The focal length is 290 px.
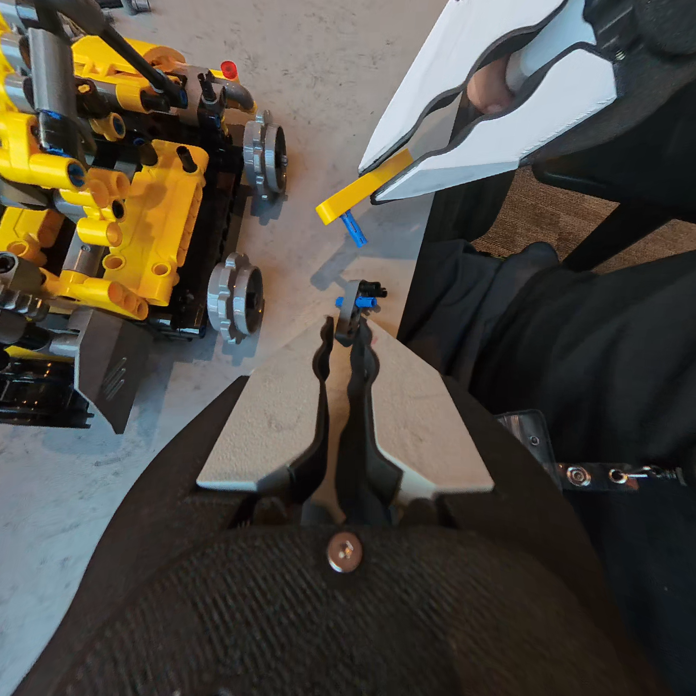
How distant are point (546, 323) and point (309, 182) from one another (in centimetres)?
18.2

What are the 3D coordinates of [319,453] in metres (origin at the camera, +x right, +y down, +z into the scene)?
(-0.007, 0.026, 0.072)

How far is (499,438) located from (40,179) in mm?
133

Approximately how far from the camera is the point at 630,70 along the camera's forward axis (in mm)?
114

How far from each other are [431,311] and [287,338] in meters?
0.16

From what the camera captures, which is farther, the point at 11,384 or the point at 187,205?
the point at 187,205

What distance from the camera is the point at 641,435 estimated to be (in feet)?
0.44

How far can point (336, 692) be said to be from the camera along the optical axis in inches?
1.45

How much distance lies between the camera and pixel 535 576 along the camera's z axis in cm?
4.8

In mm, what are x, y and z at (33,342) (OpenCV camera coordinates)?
(-92, -2, 85)

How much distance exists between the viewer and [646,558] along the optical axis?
0.11 meters

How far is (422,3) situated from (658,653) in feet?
1.35

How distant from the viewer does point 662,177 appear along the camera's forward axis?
231mm

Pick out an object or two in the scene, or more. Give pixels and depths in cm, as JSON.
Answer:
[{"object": "yellow beam", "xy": [357, 193], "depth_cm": 13.4}, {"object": "small grey beam", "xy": [348, 308], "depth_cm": 14.2}]

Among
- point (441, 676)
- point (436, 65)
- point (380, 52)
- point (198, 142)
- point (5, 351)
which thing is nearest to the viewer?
point (441, 676)

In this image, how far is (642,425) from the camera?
0.440ft

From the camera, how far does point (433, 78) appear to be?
0.12 meters

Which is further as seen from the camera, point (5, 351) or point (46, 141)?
point (5, 351)
